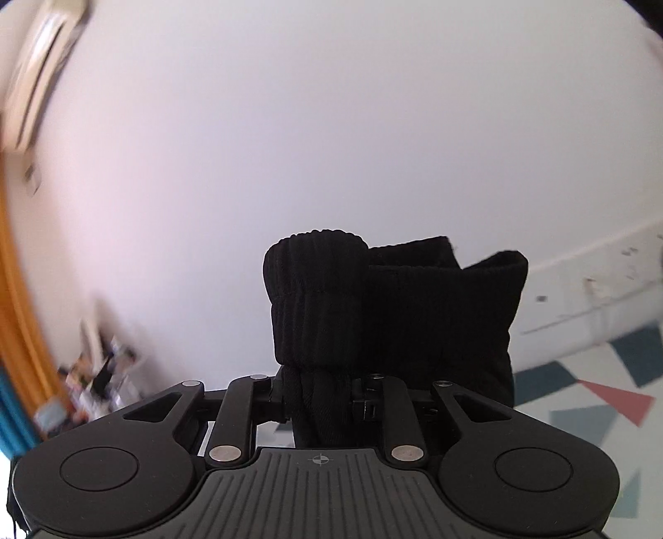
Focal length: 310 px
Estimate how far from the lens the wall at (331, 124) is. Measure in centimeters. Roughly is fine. I'd say 48 centimeters.
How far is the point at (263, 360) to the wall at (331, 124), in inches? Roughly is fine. My estimate is 19 inches.
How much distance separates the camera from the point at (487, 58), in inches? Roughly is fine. The camera is 14 inches from the point at (487, 58).
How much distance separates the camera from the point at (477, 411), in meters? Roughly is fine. 0.07 meters from the camera.
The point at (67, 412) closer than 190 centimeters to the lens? yep
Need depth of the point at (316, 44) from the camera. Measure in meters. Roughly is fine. 0.44 meters.
